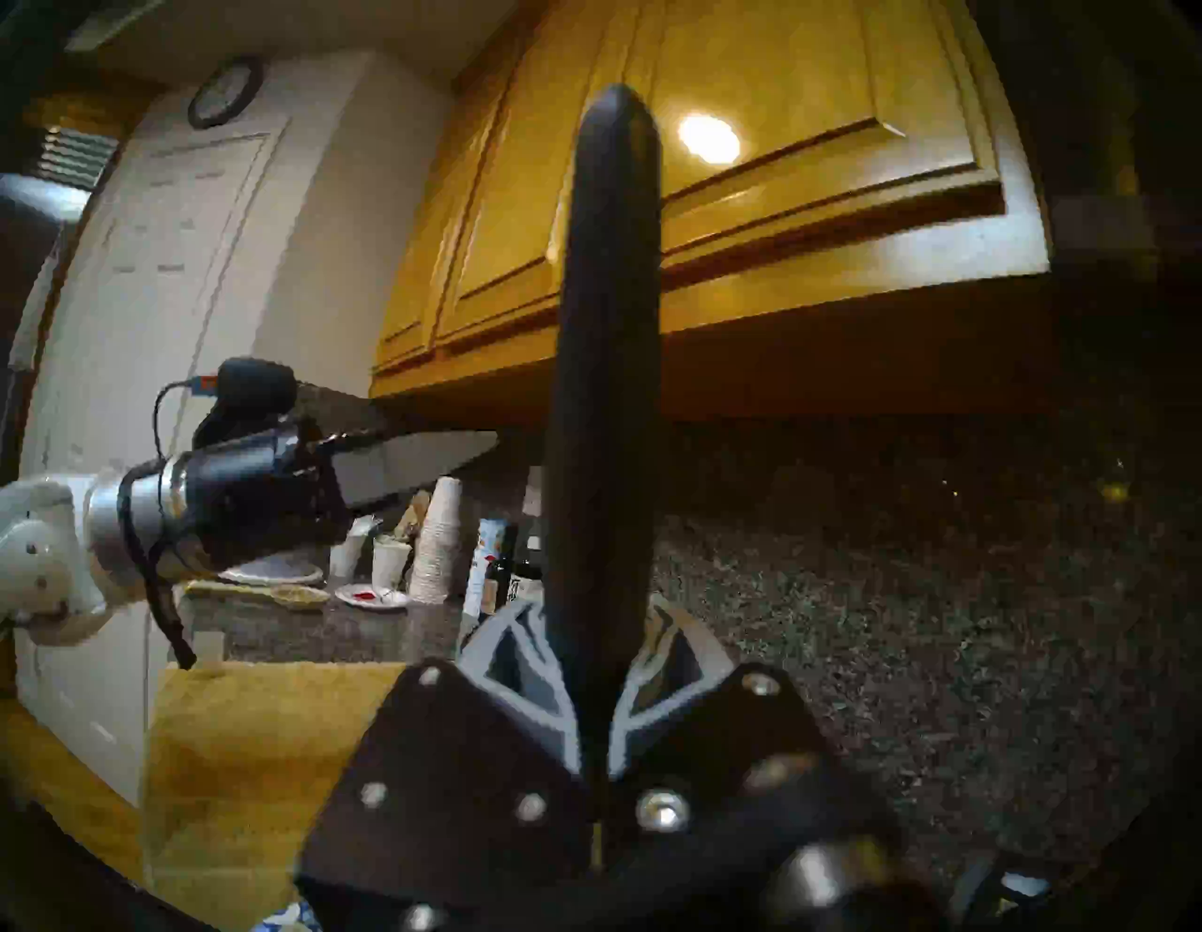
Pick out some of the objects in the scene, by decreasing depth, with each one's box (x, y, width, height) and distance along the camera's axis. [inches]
1. round wall clock: [187, 56, 77, 73]; 43.4 in
2. white cup: [329, 535, 37, 43]; 42.7 in
3. white cup: [371, 536, 41, 58]; 42.1 in
4. white cup: [423, 476, 39, 52]; 41.3 in
5. white paper cup stack: [408, 476, 53, 128]; 40.8 in
6. small white plate: [334, 583, 75, 29]; 39.3 in
7. dark bottle: [480, 523, 37, 96]; 36.6 in
8. small white plate: [219, 553, 105, 33]; 35.7 in
9. wooden spoon: [184, 580, 146, 31]; 33.5 in
10. yellow towel: [142, 662, 261, 270]; 13.4 in
11. wooden cabinet: [372, 0, 676, 421]; 11.9 in

